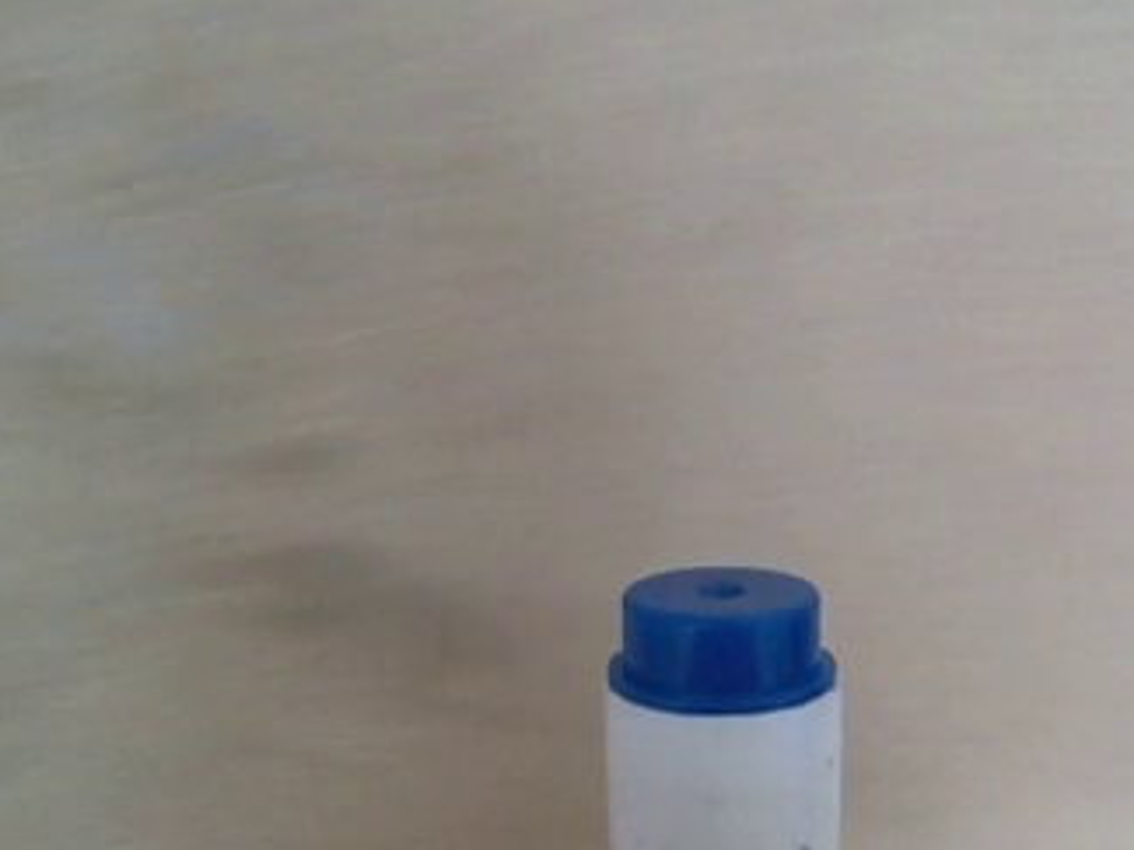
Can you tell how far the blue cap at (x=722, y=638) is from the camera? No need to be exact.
75 millimetres.

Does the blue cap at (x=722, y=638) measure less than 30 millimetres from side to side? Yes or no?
Yes.

